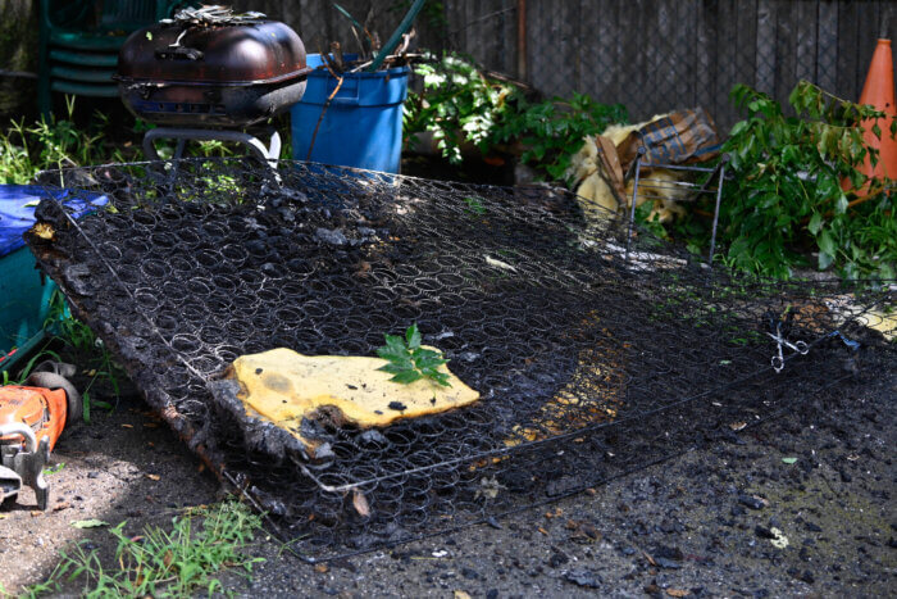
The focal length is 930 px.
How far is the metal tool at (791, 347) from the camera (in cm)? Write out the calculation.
Edges: (775, 323), (808, 354)
True size parallel to the image plane ~ 18.5 cm
Apparent size = sqrt((808 - 775)**2 + (354 - 323)**2) = 45 px
Depth = focal length * true size / apparent size = 930 * 18.5 / 45 = 382.3 cm
